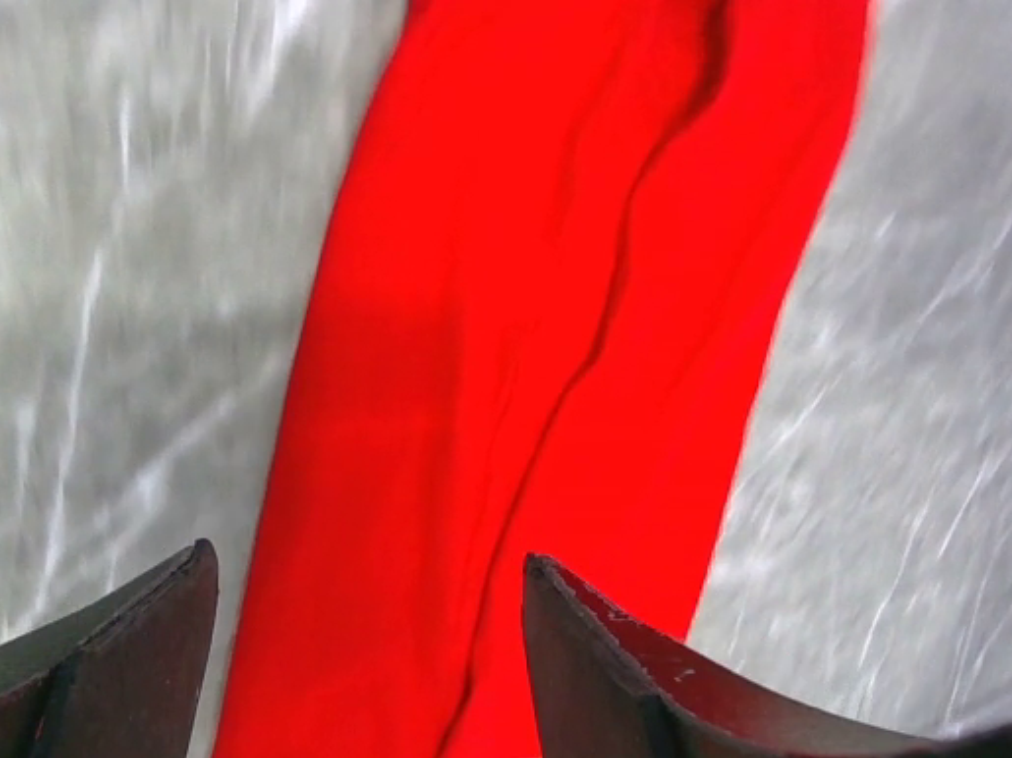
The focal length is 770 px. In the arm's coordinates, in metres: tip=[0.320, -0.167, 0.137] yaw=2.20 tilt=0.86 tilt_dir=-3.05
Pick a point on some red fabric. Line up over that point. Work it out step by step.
Red fabric: at (586, 185)
Where the gripper would land: (186, 470)
Error right in the image: about 0.163 m
Error up in the image: about 0.107 m
Image right, in the arm's axes = (cos(yaw), sin(yaw)) = (cos(2.20), sin(2.20)) = (-0.589, 0.808)
Image up, in the arm's axes = (-sin(yaw), cos(yaw)) = (-0.808, -0.589)
Move = error right * image right + error up * image up = 0.163 * (-0.589, 0.808) + 0.107 * (-0.808, -0.589) = (-0.182, 0.069) m
Target = tip + move = (0.320, -0.167) + (-0.182, 0.069) = (0.138, -0.098) m
Distance to move = sqrt((-0.182)^2 + 0.069^2) = 0.195 m
Already lined up (within 0.02 m)? 0.195 >= 0.02, so no
